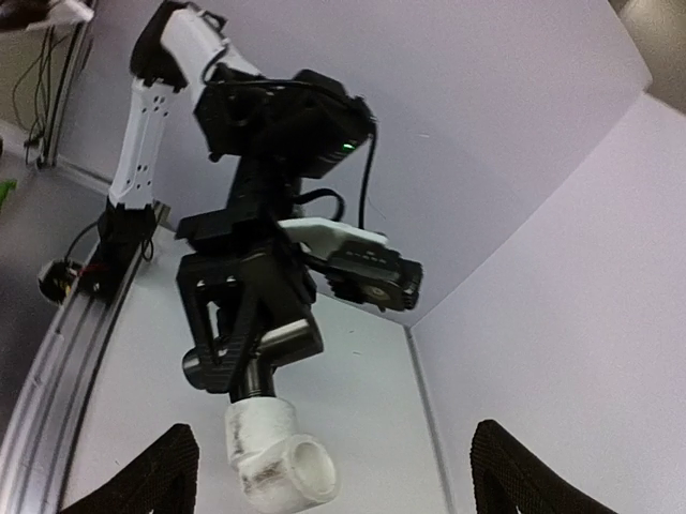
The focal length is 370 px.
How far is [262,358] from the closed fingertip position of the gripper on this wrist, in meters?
0.106

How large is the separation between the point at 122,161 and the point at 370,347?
2.227 ft

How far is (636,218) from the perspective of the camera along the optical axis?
58.5cm

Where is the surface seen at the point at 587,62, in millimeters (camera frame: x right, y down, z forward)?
(539, -417, 585)

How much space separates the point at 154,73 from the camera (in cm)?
39.9

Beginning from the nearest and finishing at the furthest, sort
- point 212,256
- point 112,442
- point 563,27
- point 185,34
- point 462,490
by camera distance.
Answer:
point 212,256 → point 185,34 → point 112,442 → point 563,27 → point 462,490

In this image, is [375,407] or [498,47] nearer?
[498,47]

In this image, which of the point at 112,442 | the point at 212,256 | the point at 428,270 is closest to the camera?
the point at 212,256

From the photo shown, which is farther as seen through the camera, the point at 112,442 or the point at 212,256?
the point at 112,442

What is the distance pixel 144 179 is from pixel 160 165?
224mm

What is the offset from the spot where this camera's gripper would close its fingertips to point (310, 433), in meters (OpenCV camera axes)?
(-0.047, 0.264, 0.519)

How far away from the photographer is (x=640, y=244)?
0.564 meters

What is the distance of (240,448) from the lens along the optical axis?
0.149 m

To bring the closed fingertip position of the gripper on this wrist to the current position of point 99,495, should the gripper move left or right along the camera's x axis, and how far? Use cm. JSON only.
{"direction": "left", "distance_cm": 5.1}

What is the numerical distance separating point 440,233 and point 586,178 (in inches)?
15.67

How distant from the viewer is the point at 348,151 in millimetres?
259

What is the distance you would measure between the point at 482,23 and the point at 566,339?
2.112 feet

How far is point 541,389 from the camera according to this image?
25.59 inches

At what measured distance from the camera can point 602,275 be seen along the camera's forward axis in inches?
24.57

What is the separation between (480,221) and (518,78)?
360 mm

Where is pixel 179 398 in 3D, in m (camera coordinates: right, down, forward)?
(-0.245, 0.222, 0.518)

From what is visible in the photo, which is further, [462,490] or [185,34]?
[462,490]

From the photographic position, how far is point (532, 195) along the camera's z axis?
2.673ft

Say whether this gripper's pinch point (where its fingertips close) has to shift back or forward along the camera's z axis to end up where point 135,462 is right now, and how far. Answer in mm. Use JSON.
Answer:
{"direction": "back", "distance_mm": 25}

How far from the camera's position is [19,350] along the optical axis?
38.4cm

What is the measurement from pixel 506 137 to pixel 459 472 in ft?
2.471

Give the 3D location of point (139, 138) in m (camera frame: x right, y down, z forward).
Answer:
(-0.272, -0.166, 0.448)
